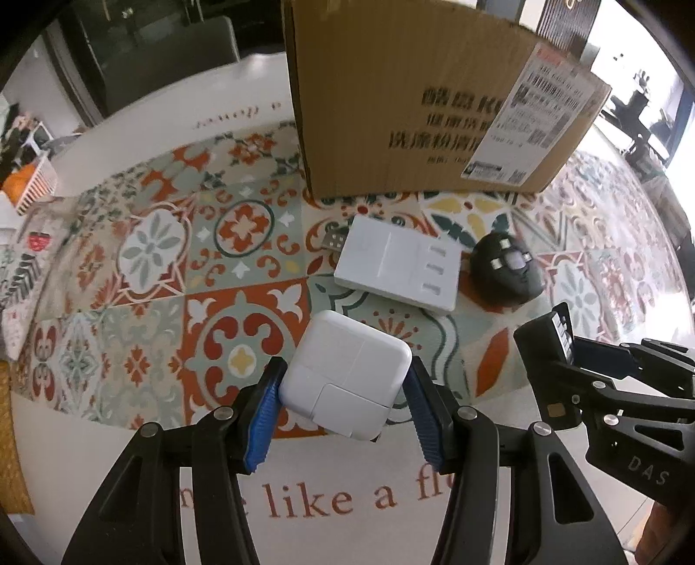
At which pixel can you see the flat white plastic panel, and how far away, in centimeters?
(400, 270), 16.0 centimeters

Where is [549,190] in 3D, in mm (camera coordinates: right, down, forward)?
(231, -119, 218)

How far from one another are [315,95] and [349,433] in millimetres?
157

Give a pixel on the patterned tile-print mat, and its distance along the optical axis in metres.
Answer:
(243,270), 0.178 metres

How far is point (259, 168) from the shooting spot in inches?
8.45

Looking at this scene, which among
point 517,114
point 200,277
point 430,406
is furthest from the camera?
point 200,277

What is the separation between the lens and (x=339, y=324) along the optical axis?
0.340ft

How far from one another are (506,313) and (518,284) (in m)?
0.029

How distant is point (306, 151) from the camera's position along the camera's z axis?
147 millimetres

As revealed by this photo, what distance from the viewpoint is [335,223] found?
0.628 ft

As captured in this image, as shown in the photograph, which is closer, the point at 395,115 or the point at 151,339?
the point at 395,115

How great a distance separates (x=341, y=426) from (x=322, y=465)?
6.8 centimetres

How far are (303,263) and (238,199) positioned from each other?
8.7cm

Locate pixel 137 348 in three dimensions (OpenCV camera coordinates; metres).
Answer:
(-0.158, 0.040, 0.156)

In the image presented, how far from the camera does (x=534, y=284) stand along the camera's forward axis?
0.150 meters

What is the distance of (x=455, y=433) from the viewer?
7.1cm

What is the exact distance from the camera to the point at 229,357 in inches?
6.19

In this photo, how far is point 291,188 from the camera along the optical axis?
0.671 feet

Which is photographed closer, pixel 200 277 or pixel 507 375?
pixel 507 375

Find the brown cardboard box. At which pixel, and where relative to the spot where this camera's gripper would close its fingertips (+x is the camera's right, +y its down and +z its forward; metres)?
(413, 108), offset (0.039, -0.141, -0.009)

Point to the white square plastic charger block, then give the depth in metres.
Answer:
(347, 378), 0.097 metres
